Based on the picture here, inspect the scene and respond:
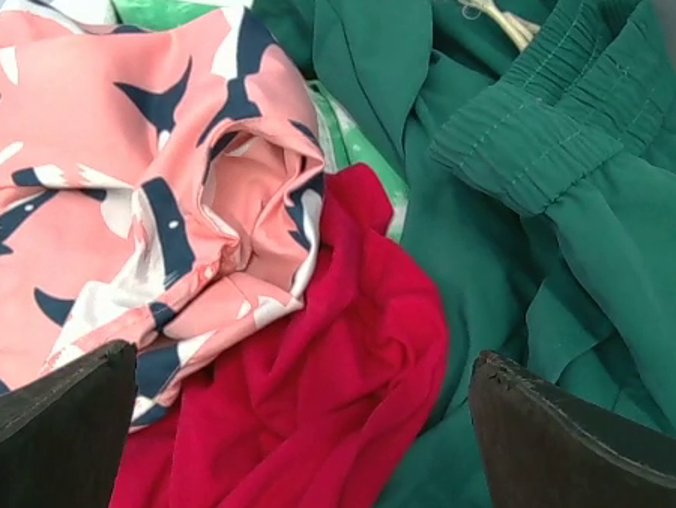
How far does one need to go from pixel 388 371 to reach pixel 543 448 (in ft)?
0.45

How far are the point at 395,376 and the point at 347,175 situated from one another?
3.97 inches

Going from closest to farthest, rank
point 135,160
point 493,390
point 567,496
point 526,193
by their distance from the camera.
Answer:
point 567,496, point 493,390, point 526,193, point 135,160

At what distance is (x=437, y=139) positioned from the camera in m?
0.22

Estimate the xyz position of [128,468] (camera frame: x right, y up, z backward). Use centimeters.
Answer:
(-8.9, -9.0, -23.9)

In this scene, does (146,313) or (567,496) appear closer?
(567,496)

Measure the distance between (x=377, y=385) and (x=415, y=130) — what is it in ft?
0.41

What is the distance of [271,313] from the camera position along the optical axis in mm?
237

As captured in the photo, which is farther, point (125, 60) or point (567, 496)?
point (125, 60)

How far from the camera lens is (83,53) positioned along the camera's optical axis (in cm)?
29.9

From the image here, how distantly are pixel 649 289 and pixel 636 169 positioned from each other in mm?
43

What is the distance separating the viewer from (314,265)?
0.805 feet

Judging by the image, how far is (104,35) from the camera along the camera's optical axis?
306 mm

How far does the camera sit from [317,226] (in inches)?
9.84

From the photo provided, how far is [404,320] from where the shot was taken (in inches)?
9.49

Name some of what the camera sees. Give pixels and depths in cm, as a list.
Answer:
- red cloth (308, 439): 22.6 cm
- pink printed garment (128, 184): 29.1 cm

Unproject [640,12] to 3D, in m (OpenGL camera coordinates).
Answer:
(0.140, 0.111, -0.283)

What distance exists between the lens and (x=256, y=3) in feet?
1.15
